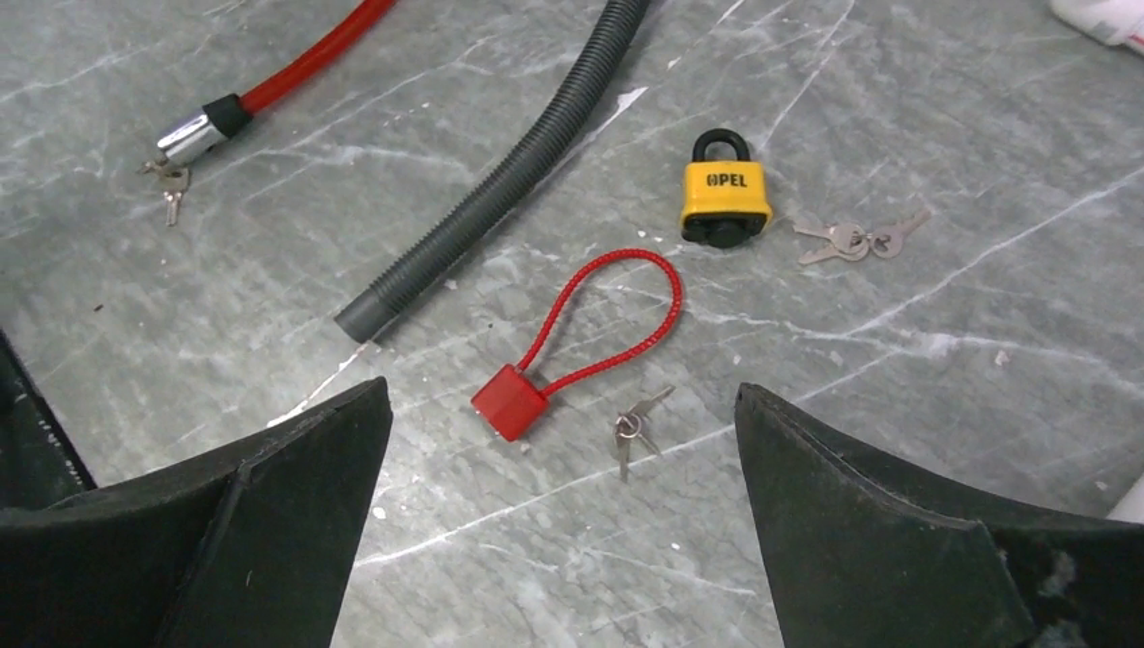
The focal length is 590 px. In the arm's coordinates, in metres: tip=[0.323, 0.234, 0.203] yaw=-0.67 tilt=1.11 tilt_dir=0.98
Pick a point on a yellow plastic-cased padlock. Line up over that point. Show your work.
Yellow plastic-cased padlock: pixel (725, 216)
Where the gripper would land: (624, 430)
Error right in the image ≈ 0.060 m
Error up in the image ≈ 0.115 m
Image right, in the arm's axes = (cos(yaw), sin(yaw)) = (cos(-0.67), sin(-0.67)) = (0.784, -0.621)
Image up, in the arm's axes = (-sin(yaw), cos(yaw)) = (0.621, 0.784)
Move = error right × image right + error up × image up = 0.060 × (0.784, -0.621) + 0.115 × (0.621, 0.784) = (0.118, 0.053) m
Goal = tip + move = (0.323, 0.234) + (0.118, 0.053) = (0.441, 0.287) m
Length of the move = √(0.118² + 0.053²) = 0.129 m
Already lined up (within 0.02 m)? 0.129 ≥ 0.02, so no
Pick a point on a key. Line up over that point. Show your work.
Key: pixel (177, 181)
Where the gripper would land: (624, 430)
Error right in the image ≈ -0.314 m
Error up in the image ≈ 0.174 m
Image right, in the arm's axes = (cos(yaw), sin(yaw)) = (cos(-0.67), sin(-0.67)) = (0.784, -0.621)
Image up, in the arm's axes = (-sin(yaw), cos(yaw)) = (0.621, 0.784)
Move = error right × image right + error up × image up = -0.314 × (0.784, -0.621) + 0.174 × (0.621, 0.784) = (-0.138, 0.331) m
Goal = tip + move = (0.323, 0.234) + (-0.138, 0.331) = (0.185, 0.565) m
Length of the move = √((-0.138)² + 0.331²) = 0.359 m
Already lined up (within 0.02 m)? 0.359 ≥ 0.02, so no
